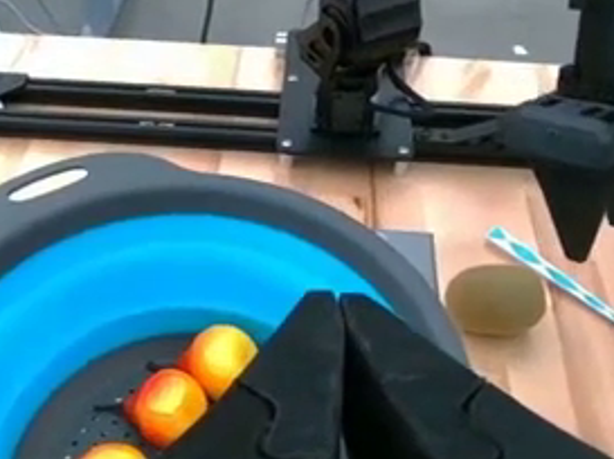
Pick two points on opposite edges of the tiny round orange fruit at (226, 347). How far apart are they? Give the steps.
Real size ≈ 2.8 cm
Edges: (197, 377), (243, 331)
Apparent size = √((243 - 197)² + (377 - 331)²) = 65 px
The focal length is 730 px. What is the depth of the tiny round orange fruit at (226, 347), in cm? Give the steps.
Distance = focal length · real size / apparent size = 730 · 2.8 / 65 = 31.4 cm
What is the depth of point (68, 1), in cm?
256.7
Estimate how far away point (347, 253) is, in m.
0.291
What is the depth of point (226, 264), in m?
0.314
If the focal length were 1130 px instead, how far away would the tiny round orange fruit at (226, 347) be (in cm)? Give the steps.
Distance = focal length · real size / apparent size = 1130 · 2.8 / 65 = 48.7 cm
